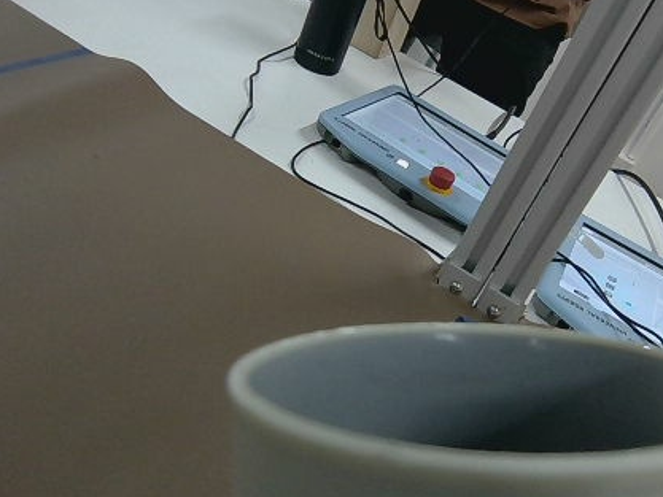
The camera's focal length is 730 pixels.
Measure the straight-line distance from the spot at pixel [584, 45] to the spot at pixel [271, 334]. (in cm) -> I'd say 25.8 cm.
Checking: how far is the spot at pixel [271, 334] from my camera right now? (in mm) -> About 455 mm from the camera.
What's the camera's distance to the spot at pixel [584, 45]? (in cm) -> I'd estimate 42.7 cm.
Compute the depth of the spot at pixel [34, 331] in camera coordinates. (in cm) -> 40.2 cm from the camera.
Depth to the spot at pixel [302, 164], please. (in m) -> 0.838 m from the camera.
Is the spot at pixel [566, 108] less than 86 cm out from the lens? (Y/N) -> Y
